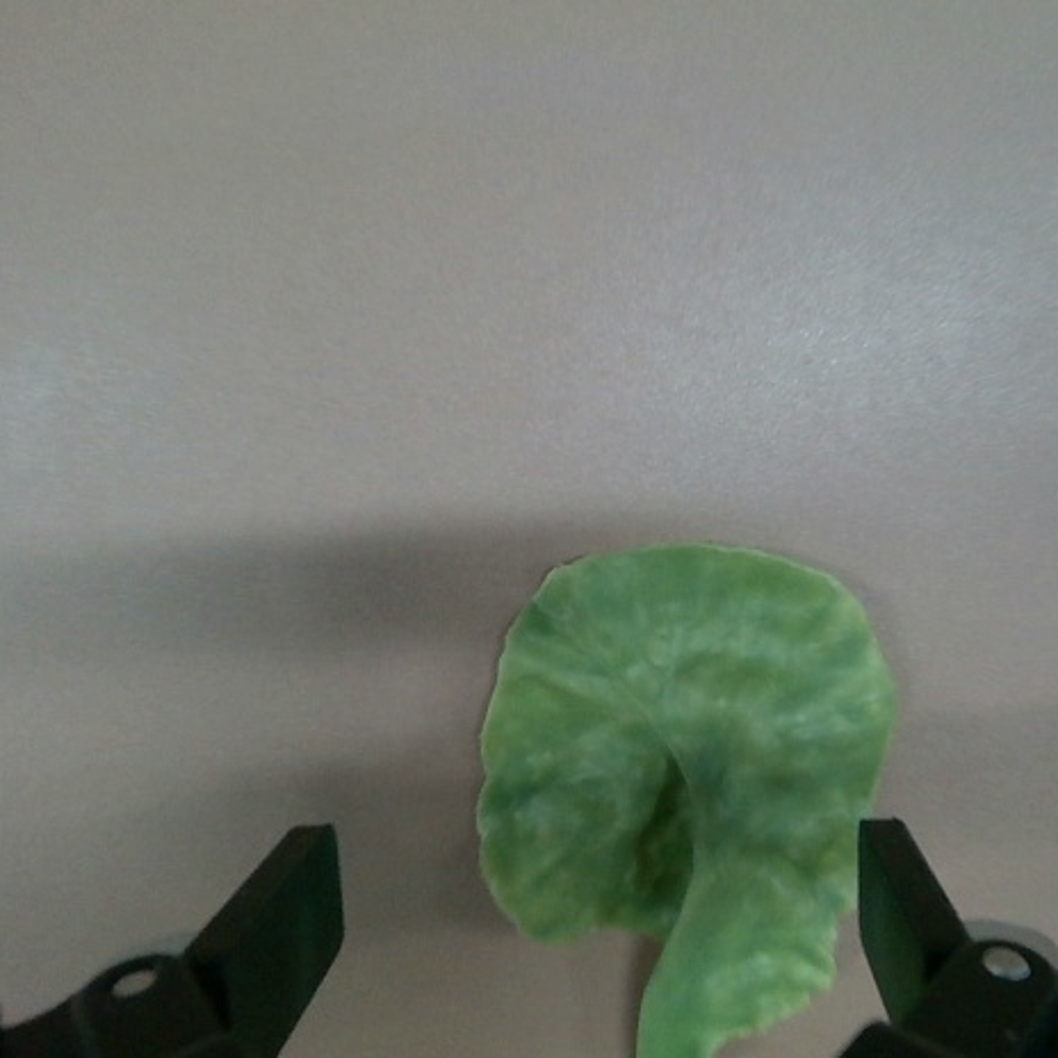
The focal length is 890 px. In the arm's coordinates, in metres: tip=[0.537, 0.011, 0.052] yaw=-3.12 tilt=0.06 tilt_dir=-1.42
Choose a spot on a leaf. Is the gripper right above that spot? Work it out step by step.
Leaf: at (682, 764)
Spot straight below the gripper: (613, 760)
Error right in the image ≈ 0.016 m
Error up in the image ≈ 0.000 m
Image right, in the arm's axes = (cos(yaw), sin(yaw)) = (cos(-3.12), sin(-3.12)) = (-1.000, -0.022)
Image up, in the arm's axes = (-sin(yaw), cos(yaw)) = (0.022, -1.000)
Move = error right × image right + error up × image up = 0.016 × (-1.000, -0.022) + 0.000 × (0.022, -1.000) = (-0.016, 0.000) m
New position = tip + move = (0.537, 0.011) + (-0.016, 0.000) = (0.521, 0.011) m
Distance to move = √((-0.016)² + 0.000²) = 0.016 m
Lined up (within 0.02 m)? 0.016 < 0.02, so yes
